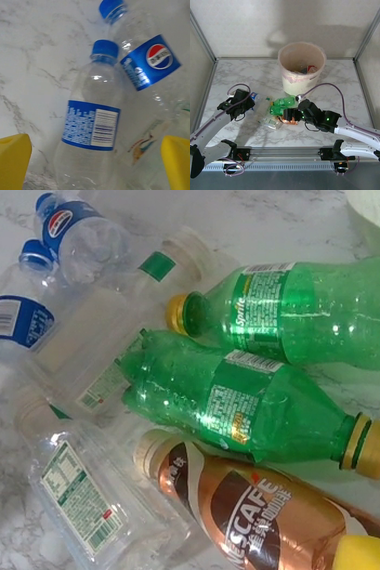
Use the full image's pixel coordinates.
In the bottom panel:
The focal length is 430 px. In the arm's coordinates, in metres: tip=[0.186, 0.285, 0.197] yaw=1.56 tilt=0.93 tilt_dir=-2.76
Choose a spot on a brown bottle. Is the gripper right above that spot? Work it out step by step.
Brown bottle: pixel (273, 529)
Where the gripper would land: (279, 565)
Gap right in the image ~ -0.001 m
Gap up in the image ~ 0.016 m
Image right, in the arm's axes = (cos(yaw), sin(yaw)) = (cos(1.56), sin(1.56)) = (0.011, 1.000)
Image up, in the arm's axes = (-sin(yaw), cos(yaw)) = (-1.000, 0.011)
Move = gap right * image right + gap up * image up = -0.001 * (0.011, 1.000) + 0.016 * (-1.000, 0.011) = (-0.016, -0.001) m
New position = tip + move = (0.186, 0.285) + (-0.016, -0.001) = (0.170, 0.284) m
Distance to move = sqrt((-0.016)**2 + (-0.001)**2) = 0.016 m
Lined up (within 0.02 m)? 0.016 < 0.02, so yes
